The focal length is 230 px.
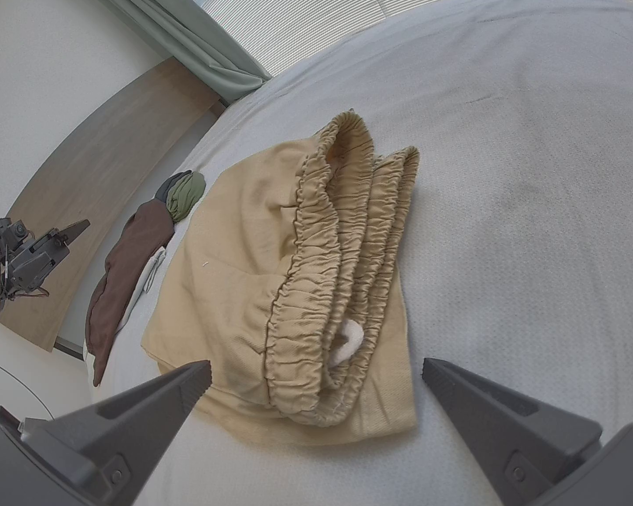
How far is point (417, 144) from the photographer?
150 mm

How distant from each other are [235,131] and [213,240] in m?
0.514

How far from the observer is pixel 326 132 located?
119 millimetres

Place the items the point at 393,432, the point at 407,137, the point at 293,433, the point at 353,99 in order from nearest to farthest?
the point at 393,432, the point at 293,433, the point at 407,137, the point at 353,99

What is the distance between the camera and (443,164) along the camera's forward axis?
5.04 inches

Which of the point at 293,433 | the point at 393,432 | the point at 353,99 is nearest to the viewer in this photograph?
the point at 393,432

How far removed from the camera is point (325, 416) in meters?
0.081

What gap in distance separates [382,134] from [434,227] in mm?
113

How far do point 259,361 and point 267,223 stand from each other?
3.59 inches

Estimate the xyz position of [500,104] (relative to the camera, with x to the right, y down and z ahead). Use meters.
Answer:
(0.138, -0.111, 0.122)

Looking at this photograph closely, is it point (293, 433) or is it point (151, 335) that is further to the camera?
point (151, 335)

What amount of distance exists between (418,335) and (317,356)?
0.146 ft

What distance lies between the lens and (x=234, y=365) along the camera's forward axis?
96mm

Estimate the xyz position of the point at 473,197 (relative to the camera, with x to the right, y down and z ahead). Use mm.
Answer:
(84, -29, 106)

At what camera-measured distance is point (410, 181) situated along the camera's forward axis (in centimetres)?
12.2

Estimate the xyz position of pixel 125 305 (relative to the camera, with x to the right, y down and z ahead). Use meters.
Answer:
(-0.359, 0.099, 0.347)

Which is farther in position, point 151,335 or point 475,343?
point 151,335

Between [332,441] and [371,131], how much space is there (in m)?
0.229

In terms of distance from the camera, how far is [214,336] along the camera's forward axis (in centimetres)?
10.8

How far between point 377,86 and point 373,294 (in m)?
0.274

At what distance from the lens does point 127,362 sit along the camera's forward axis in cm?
25.0

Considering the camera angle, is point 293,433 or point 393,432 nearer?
point 393,432

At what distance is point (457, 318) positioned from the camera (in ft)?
0.277
